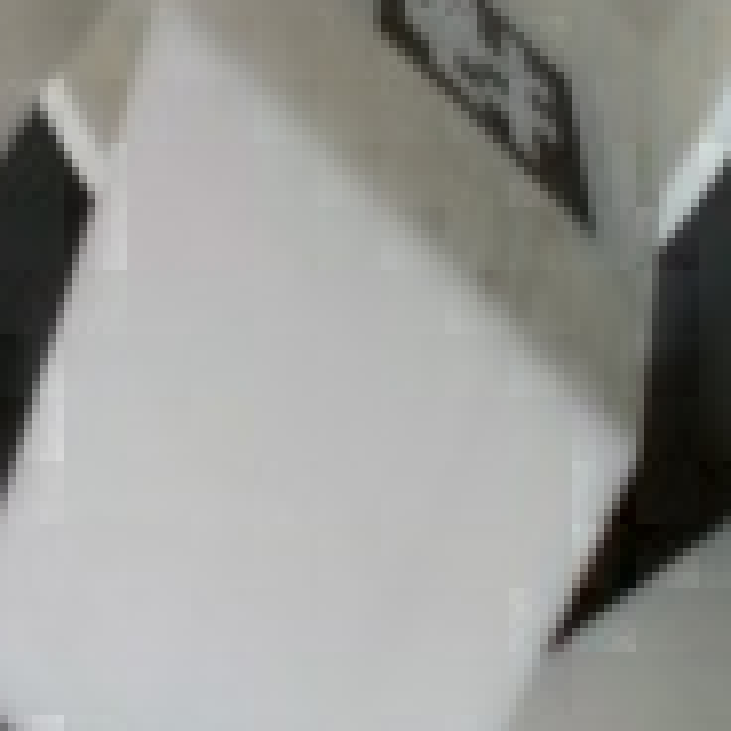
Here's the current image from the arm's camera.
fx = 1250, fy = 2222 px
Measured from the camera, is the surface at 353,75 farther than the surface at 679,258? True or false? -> False
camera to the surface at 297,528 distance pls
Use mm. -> 84
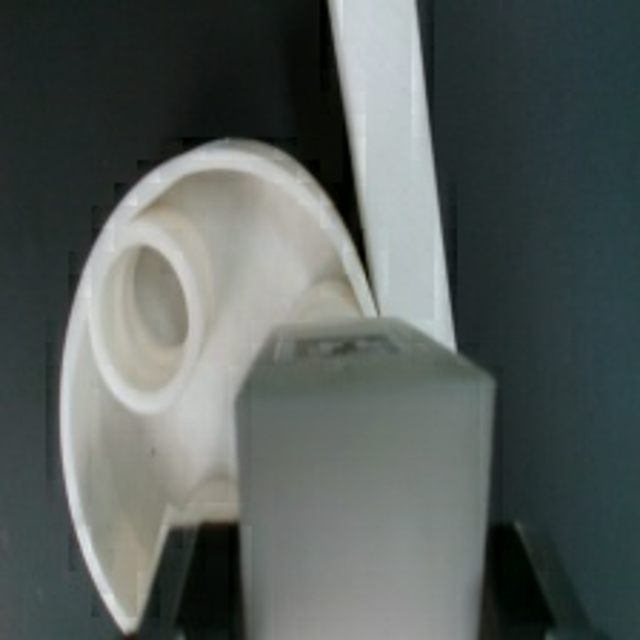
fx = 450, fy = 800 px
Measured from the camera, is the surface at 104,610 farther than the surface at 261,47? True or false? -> True
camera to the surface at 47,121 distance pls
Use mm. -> 147
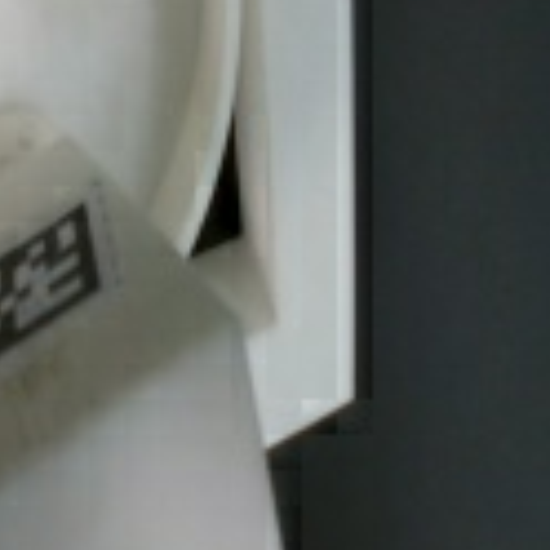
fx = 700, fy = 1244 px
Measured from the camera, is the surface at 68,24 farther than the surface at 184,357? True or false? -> True
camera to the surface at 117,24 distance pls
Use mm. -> 158
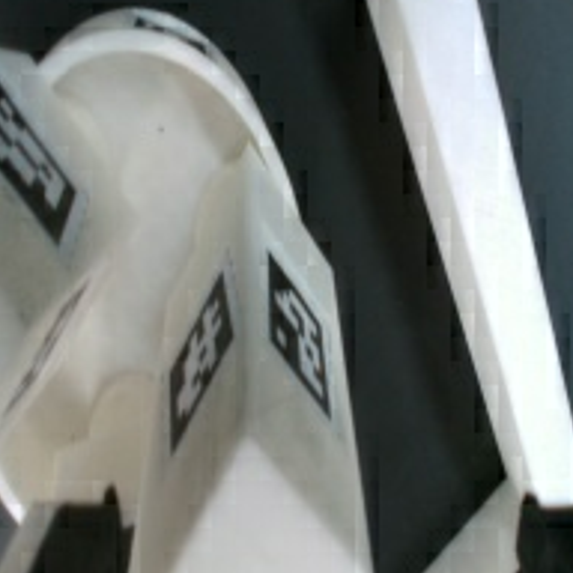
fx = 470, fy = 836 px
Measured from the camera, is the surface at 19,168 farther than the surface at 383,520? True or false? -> False
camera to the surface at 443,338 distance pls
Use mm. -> 198
